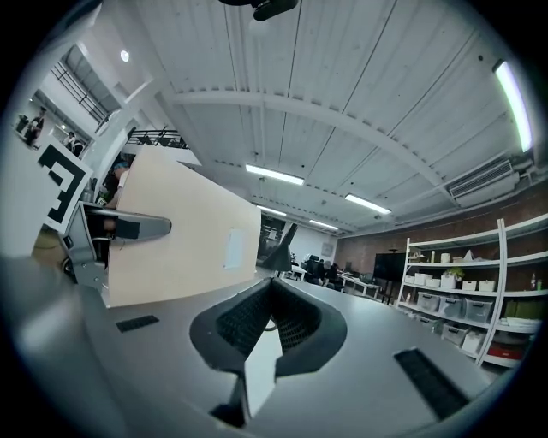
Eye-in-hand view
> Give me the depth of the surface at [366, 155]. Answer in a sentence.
It's roughly 1.71 m from the lens.
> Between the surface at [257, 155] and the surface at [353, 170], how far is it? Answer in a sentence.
The distance is about 2.05 m.
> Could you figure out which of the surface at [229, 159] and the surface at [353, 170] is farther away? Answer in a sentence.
The surface at [229, 159] is more distant.
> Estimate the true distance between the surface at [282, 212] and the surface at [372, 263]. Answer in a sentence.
The distance is about 3.79 m.
